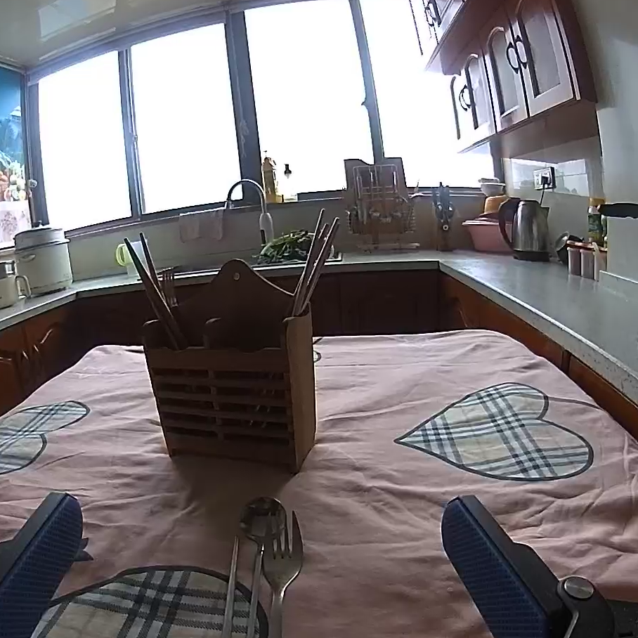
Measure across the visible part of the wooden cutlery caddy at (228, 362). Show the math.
Actual size ≈ 18.9 cm
Edge pixels: (224, 265), (233, 458)
Size in the image = √((233 − 224)² + (458 − 265)²) = 193 px
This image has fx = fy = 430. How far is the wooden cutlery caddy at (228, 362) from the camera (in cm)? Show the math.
Distance from the camera = focal length × actual size / size in the image = 430 × 18.9 / 193 = 42.1 cm
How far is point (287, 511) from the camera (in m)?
0.327
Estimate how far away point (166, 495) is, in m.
0.368
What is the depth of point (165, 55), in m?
1.965
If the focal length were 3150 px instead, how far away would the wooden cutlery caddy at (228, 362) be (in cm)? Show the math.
Distance from the camera = focal length × actual size / size in the image = 3150 × 18.9 / 193 = 308.5 cm
